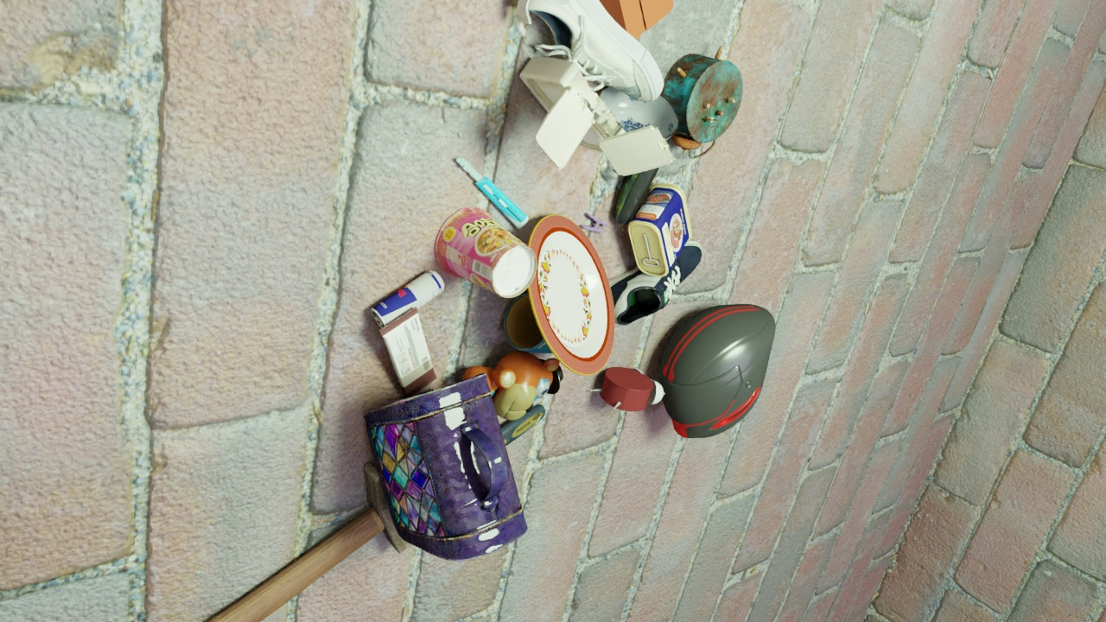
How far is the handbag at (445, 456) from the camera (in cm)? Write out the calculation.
Edge pixels: (423, 393), (471, 558)
Real size across the line of sight ~ 21.7 cm
Size in pixels = sqrt((471 - 423)**2 + (558 - 393)**2) = 172 px
Focal length ~ 790 px
Distance from the camera = focal length * real size / size in pixels = 790 * 21.7 / 172 = 99.7 cm
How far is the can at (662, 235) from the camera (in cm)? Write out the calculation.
Edge pixels: (683, 192), (636, 266)
Real size across the line of sight ~ 13.5 cm
Size in pixels = sqrt((683 - 636)**2 + (266 - 192)**2) = 88 px
Distance from the camera = focal length * real size / size in pixels = 790 * 13.5 / 88 = 121.2 cm
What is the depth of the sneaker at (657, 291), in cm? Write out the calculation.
Edge pixels: (613, 299), (702, 256)
Real size across the line of sight ~ 15.9 cm
Size in pixels = sqrt((702 - 613)**2 + (299 - 256)**2) = 99 px
Distance from the camera = focal length * real size / size in pixels = 790 * 15.9 / 99 = 126.9 cm
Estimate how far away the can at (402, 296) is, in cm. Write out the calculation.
Edge pixels: (374, 320), (441, 276)
Real size across the line of sight ~ 10.0 cm
Size in pixels = sqrt((441 - 374)**2 + (320 - 276)**2) = 80 px
Distance from the camera = focal length * real size / size in pixels = 790 * 10.0 / 80 = 98.8 cm
